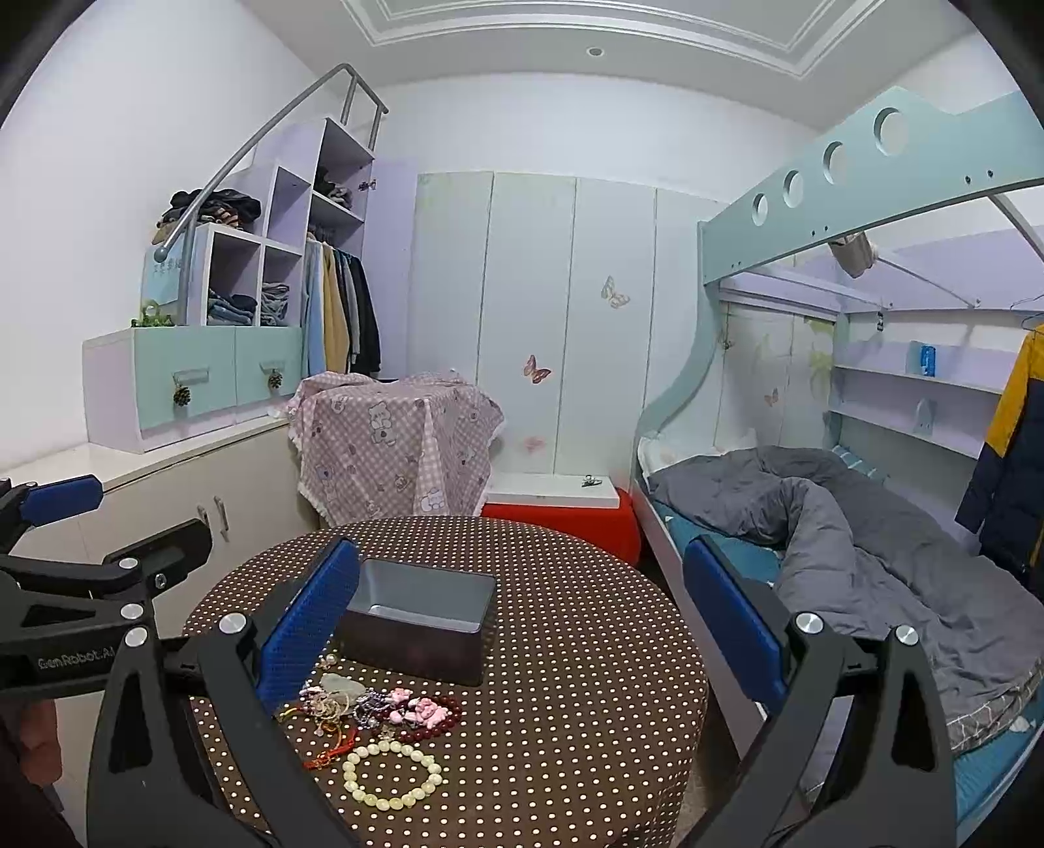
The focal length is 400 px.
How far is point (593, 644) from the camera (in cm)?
36.2
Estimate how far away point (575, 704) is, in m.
0.28
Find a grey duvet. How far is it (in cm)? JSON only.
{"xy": [802, 493], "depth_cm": 87.9}
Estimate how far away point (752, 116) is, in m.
1.46
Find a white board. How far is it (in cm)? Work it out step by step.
Pixel: (530, 213)
Edges: (481, 320), (565, 326)
Size in pixels = sqrt((565 - 481)^2 + (326 - 320)^2) = 84 px
Physical size ≈ 38.3 cm
Depth = focal length * physical size / size in pixels = 400 * 38.3 / 84 = 182.4 cm
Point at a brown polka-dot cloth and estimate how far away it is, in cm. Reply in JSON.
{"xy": [574, 743], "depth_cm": 23.7}
